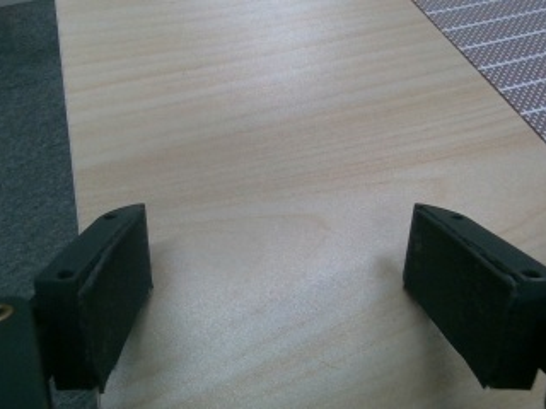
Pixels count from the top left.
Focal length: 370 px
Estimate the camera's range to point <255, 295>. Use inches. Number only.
4.0

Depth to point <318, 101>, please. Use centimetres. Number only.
14.1

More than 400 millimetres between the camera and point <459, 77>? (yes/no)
No

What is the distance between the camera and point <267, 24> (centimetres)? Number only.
16.2

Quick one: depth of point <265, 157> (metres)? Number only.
0.126

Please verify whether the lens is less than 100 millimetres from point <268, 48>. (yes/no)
No

